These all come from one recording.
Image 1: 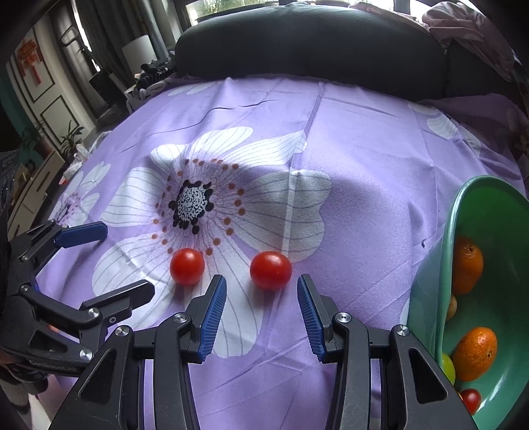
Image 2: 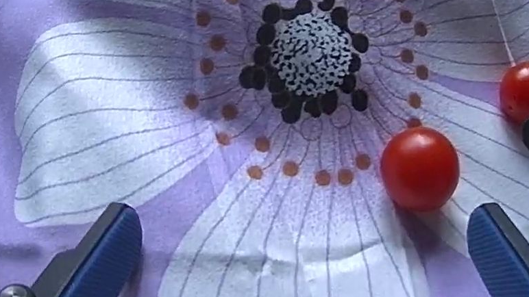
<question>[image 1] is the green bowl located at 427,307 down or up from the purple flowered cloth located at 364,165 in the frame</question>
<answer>down</answer>
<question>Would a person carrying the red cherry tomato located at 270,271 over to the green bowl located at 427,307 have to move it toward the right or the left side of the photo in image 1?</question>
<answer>right</answer>
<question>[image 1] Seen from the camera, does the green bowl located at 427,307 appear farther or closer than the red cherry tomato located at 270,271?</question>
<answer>closer</answer>
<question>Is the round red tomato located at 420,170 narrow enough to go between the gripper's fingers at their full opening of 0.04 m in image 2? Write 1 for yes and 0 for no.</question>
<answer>1</answer>
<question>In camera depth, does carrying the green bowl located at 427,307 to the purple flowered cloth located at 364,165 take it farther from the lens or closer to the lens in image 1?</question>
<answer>farther</answer>
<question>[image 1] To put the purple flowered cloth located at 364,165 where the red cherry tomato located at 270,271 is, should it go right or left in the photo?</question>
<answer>left</answer>
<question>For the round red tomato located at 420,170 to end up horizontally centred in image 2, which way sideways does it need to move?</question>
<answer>left</answer>
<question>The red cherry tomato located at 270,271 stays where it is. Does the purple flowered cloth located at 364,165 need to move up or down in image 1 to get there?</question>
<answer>down</answer>
